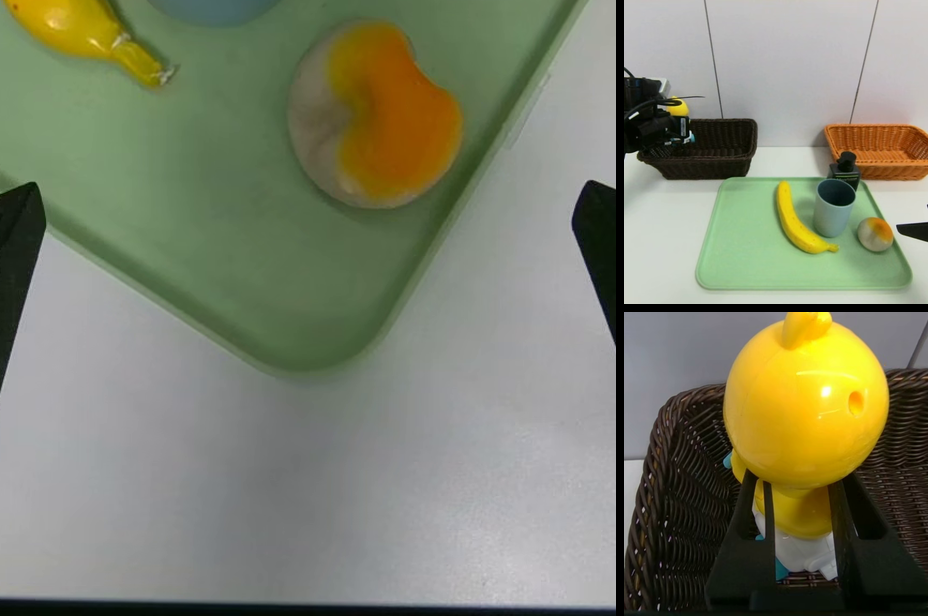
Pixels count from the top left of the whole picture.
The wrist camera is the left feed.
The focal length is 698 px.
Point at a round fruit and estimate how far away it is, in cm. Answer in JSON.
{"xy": [374, 112], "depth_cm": 20.8}
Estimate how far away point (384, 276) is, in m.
0.246
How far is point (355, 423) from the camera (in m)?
0.245
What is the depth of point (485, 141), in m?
0.244
